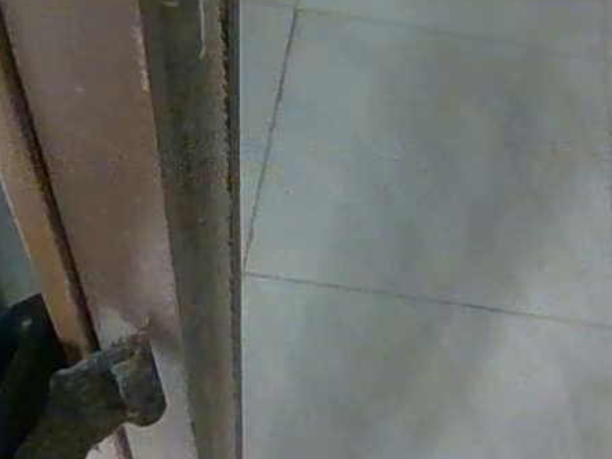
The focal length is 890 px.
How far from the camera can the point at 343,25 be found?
1.582 m

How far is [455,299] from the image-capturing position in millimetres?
1304

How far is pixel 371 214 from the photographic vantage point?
4.525 feet

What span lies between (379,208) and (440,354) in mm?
261

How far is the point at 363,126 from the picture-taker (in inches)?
57.92

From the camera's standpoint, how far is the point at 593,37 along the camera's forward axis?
1.586 meters

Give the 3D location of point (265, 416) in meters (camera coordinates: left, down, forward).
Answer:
(0.056, 0.257, 1.197)

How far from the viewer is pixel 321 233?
1359 mm

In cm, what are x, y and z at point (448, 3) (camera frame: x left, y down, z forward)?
(-25.6, -40.0, 161.7)

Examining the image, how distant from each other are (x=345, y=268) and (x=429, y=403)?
0.245 metres

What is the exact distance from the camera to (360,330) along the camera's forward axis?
1.273 meters

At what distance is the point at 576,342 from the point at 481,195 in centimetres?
28.4

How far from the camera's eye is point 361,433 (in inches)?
46.84

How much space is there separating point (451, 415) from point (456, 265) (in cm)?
24.3

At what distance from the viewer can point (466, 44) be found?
5.149 ft

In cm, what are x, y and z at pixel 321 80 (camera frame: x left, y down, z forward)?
(-2.8, -24.5, 152.0)

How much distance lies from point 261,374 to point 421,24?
0.716 metres

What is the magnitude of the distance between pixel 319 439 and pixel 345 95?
60.0 centimetres
